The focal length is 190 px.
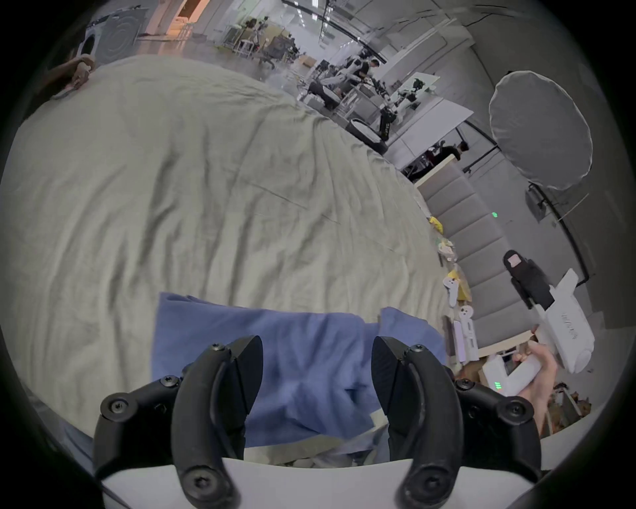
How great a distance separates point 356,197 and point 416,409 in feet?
1.62

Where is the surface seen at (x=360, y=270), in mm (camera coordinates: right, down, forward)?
(80, 28, 349)

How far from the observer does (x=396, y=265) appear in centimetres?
44.9

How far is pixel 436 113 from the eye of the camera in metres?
2.16

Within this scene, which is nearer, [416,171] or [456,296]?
[456,296]

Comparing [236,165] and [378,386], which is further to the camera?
[236,165]

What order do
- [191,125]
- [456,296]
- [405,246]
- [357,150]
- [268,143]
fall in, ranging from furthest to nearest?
1. [357,150]
2. [456,296]
3. [405,246]
4. [268,143]
5. [191,125]

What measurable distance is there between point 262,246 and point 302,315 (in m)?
0.10

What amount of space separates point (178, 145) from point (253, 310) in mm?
294

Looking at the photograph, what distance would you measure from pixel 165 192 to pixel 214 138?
0.17m

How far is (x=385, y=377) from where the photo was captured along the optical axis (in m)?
0.09

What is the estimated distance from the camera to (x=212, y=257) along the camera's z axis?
0.646 feet

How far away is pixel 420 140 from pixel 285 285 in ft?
10.78

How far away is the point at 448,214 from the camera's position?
3.136 ft

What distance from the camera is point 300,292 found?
250 millimetres

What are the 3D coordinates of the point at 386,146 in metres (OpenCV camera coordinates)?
(1.072, -1.707, 2.533)

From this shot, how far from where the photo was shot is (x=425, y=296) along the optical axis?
487 millimetres

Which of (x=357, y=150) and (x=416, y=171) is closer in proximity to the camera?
(x=357, y=150)

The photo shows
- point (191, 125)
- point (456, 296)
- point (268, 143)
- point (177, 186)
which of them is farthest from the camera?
point (456, 296)

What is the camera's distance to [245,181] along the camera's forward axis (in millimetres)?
278

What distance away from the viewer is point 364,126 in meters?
2.38

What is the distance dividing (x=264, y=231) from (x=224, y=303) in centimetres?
11.7

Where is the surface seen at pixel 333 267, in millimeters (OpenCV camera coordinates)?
(25, 21, 309)
